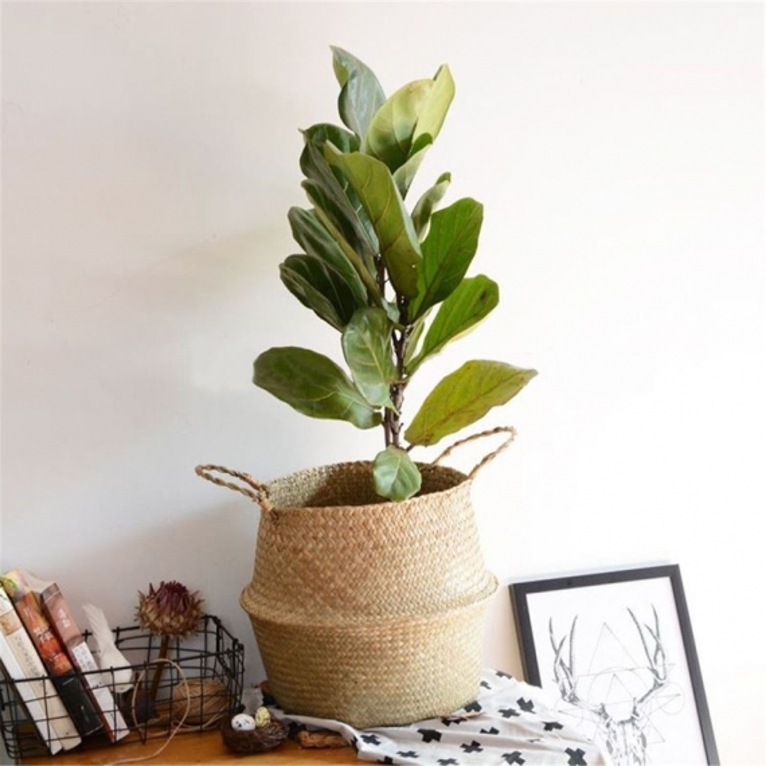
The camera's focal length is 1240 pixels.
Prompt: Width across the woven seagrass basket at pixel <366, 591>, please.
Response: approximately 31 centimetres

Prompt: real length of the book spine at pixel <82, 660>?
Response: approximately 20 centimetres

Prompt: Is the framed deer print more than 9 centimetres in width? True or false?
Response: true

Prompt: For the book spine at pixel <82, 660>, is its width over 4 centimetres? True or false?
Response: false

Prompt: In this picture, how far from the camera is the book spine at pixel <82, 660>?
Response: approximately 146 centimetres

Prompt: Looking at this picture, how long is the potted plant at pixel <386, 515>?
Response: approximately 74 centimetres

